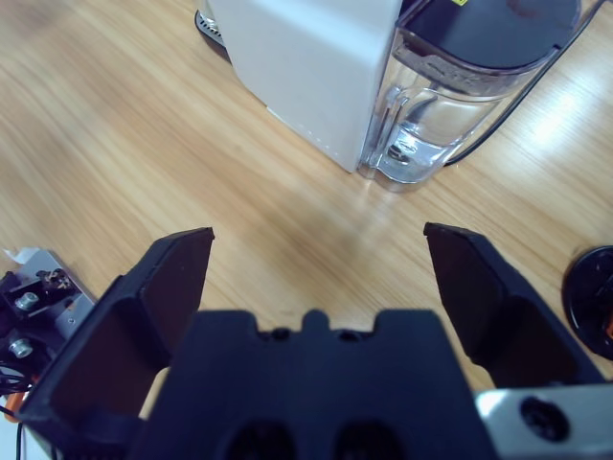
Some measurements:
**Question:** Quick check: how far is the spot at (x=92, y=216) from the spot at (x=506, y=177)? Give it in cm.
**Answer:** 44 centimetres.

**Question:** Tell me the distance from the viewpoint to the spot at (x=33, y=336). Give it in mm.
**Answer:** 247 millimetres.

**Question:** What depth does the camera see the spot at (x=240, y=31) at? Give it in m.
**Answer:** 0.23 metres.

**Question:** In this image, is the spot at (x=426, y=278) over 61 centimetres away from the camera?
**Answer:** No.

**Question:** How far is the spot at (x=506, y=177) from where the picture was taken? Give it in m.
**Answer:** 0.30 metres.

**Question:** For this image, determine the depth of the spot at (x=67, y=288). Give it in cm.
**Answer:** 27 centimetres.

